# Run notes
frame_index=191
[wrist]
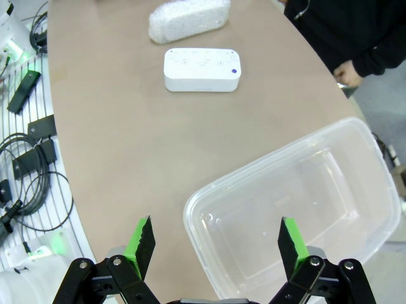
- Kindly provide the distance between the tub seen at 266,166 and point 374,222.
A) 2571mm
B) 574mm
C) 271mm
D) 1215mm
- C
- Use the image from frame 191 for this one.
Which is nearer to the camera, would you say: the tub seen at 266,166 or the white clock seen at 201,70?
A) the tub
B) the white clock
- A
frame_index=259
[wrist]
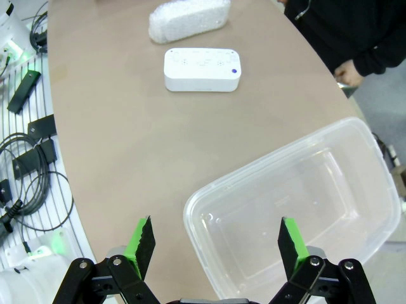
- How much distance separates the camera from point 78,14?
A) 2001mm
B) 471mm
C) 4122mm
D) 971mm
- B
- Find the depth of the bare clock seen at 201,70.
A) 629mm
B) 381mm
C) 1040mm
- B
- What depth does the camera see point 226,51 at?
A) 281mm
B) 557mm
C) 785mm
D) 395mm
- D
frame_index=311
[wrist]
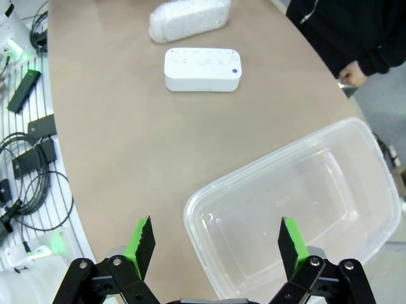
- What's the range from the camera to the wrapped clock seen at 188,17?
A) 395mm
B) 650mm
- A
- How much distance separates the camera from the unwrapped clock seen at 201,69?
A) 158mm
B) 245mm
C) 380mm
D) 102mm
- C
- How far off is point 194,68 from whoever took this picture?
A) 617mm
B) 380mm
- B
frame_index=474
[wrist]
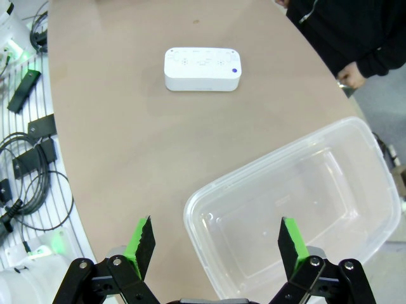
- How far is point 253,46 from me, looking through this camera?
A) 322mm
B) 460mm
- B
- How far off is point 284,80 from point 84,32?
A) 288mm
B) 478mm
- B
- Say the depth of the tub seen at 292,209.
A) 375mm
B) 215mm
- A
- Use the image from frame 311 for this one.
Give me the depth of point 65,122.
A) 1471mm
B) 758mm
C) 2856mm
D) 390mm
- D
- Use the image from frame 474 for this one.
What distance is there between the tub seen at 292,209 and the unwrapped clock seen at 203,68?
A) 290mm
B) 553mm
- A
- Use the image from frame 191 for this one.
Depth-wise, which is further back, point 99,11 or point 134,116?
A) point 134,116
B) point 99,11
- B
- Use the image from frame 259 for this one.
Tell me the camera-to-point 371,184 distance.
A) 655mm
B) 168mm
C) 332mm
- C
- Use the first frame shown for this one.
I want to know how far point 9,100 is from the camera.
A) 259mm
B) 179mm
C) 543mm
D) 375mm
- C
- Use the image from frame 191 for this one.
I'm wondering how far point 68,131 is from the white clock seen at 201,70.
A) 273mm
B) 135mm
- A
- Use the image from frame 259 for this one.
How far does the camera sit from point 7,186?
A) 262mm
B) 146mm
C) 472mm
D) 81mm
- C
